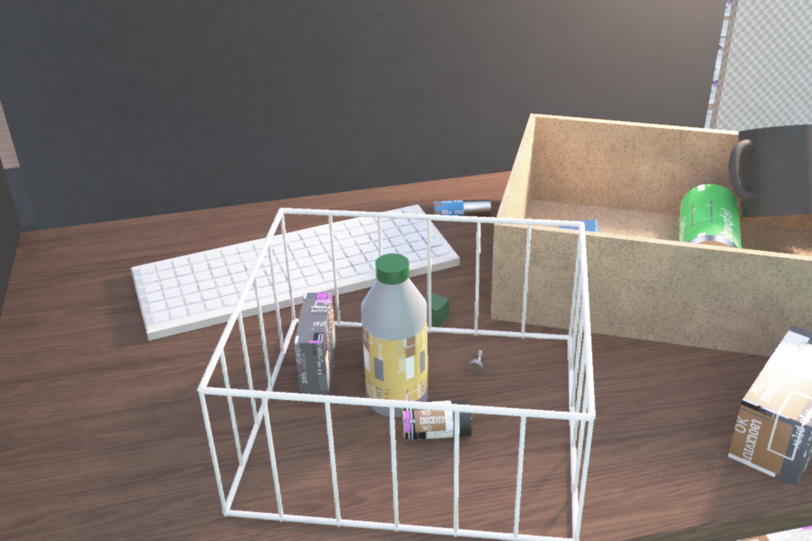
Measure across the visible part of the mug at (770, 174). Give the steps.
Real span ~ 9.7 cm
Opposite edges: (770, 127), (770, 215)
Apparent span = 215 - 127 = 88 px
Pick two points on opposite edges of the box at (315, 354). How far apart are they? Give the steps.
Real span ~ 10.0 cm
Opposite edges: (315, 292), (315, 394)
Apparent span = 394 - 292 = 102 px
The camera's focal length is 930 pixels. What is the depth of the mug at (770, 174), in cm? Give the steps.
Distance from the camera = focal length * real span / apparent span = 930 * 9.7 / 88 = 102.5 cm
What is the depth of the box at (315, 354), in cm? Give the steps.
Distance from the camera = focal length * real span / apparent span = 930 * 10.0 / 102 = 91.2 cm
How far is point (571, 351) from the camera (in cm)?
94.8
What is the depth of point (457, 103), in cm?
138.6
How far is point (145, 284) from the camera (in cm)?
104.5
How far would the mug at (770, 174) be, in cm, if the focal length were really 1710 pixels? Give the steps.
Distance from the camera = focal length * real span / apparent span = 1710 * 9.7 / 88 = 188.5 cm
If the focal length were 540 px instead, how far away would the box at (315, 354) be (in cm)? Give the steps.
Distance from the camera = focal length * real span / apparent span = 540 * 10.0 / 102 = 52.9 cm
